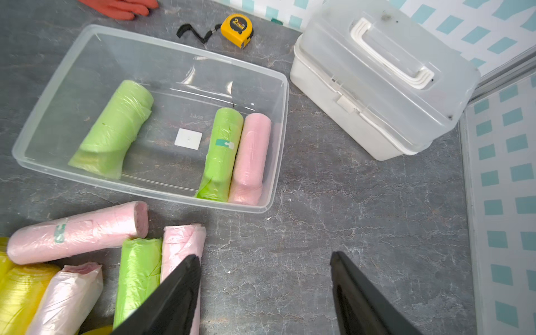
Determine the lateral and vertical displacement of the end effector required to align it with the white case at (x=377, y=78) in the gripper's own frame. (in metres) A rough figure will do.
right 0.16 metres / up 0.07 metres

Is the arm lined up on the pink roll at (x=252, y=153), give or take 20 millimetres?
no

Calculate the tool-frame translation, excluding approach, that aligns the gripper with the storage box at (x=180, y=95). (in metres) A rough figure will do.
left 0.16 metres / up 0.04 metres

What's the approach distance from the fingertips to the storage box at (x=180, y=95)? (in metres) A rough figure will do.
about 0.30 metres

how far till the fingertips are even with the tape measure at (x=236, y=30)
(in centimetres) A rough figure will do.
about 40 centimetres

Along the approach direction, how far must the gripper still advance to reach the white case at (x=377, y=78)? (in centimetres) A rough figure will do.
about 23 centimetres

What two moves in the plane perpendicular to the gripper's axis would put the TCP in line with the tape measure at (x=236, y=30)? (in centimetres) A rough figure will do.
left 6 centimetres / up 14 centimetres

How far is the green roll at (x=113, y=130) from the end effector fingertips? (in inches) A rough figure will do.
about 12 inches

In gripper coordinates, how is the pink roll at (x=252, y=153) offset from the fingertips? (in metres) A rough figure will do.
left 0.02 metres / down 0.03 metres / forward 0.20 metres

